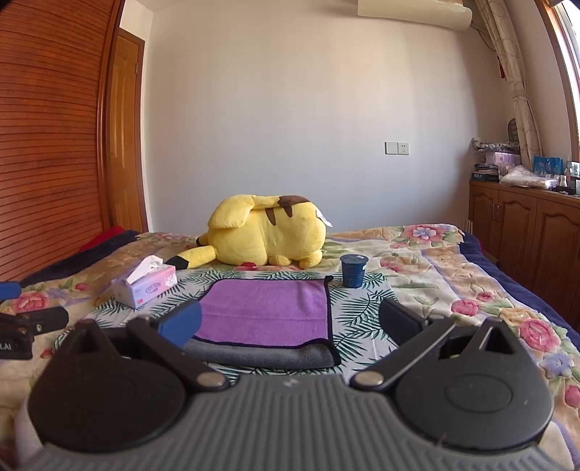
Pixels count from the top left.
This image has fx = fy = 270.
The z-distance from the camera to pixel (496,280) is 0.58 m.
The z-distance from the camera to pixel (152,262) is 0.59 m.
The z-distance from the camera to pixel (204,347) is 0.38 m.
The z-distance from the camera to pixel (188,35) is 1.56 m.
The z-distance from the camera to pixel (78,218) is 0.78 m.
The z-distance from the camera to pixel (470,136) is 1.51 m.
